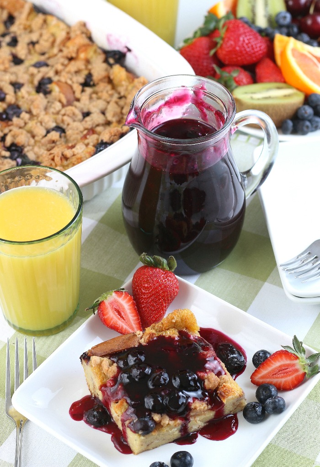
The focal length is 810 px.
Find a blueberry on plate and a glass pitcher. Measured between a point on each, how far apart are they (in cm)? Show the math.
Blueberry on plate: pixel (231, 357), depth ≈ 50.5 cm
Glass pitcher: pixel (189, 171), depth ≈ 50.7 cm
Offset across the image ≈ 11.9 cm
Depth offset = 50.7 - 50.5 = 0.2 cm
Total distance = √(offset across the image² + depth offset²) = √(11.9² + 0.2²) = 11.9 cm
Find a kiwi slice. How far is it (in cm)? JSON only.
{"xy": [269, 99], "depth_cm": 68.0}
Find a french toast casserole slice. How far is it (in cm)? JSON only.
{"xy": [162, 382], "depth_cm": 46.4}
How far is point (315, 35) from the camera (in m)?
0.772
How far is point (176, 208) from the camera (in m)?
0.519
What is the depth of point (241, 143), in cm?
68.2
